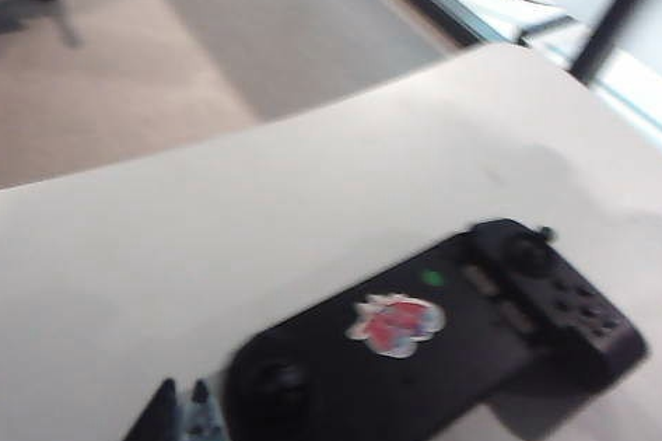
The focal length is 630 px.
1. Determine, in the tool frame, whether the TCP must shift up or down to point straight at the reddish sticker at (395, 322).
down
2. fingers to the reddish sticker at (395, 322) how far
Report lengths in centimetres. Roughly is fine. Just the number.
26
